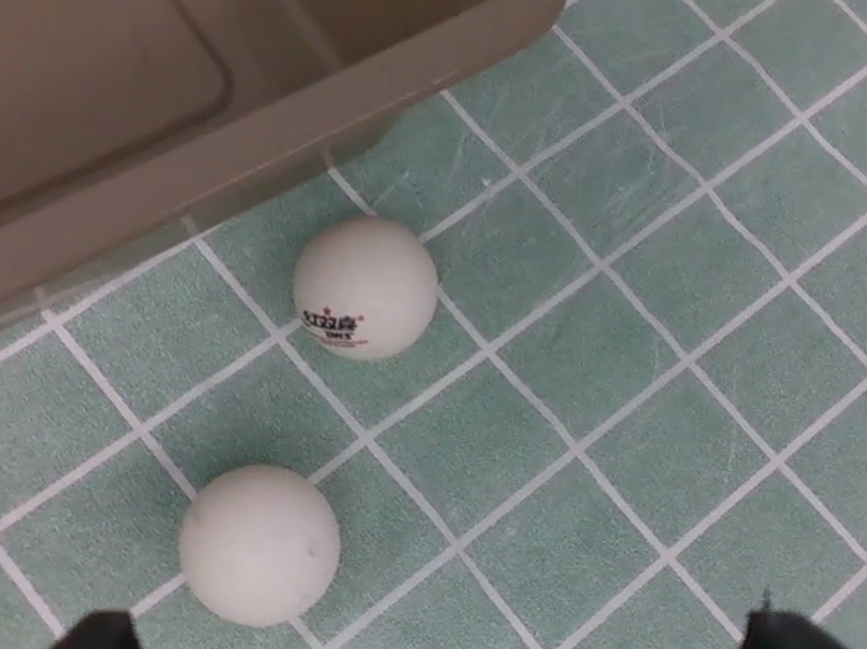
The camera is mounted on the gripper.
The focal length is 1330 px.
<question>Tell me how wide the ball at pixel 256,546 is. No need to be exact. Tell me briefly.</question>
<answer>Side to side, the width of the ball at pixel 256,546 is about 4cm.</answer>
